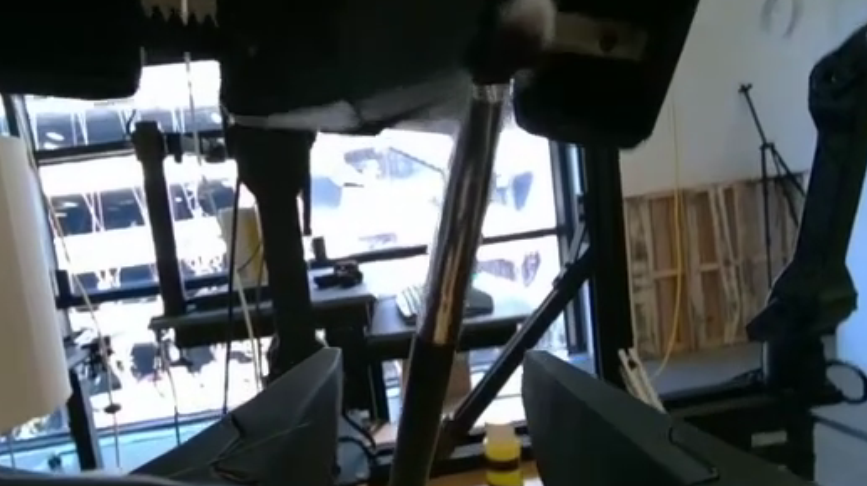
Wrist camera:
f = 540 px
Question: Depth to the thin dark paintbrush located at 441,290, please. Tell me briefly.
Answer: Maybe 88 mm.

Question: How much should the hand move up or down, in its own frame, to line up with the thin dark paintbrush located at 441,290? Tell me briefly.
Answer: That's 23 mm up, gripper frame.

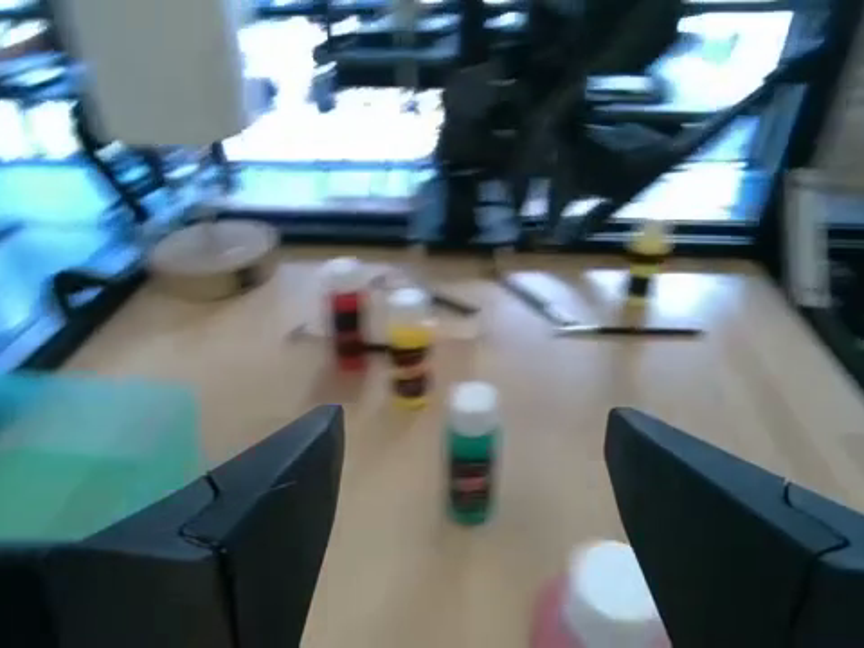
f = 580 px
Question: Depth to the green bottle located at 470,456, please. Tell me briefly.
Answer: Maybe 354 mm.

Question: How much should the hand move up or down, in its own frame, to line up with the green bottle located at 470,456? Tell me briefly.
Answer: That's 137 mm down, gripper frame.

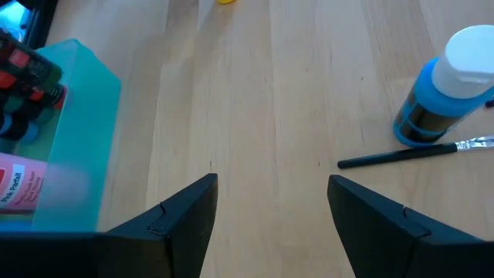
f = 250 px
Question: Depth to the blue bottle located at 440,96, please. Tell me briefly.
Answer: Maybe 130 mm.

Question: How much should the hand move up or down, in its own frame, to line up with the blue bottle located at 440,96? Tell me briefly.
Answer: That's 33 mm up, gripper frame.

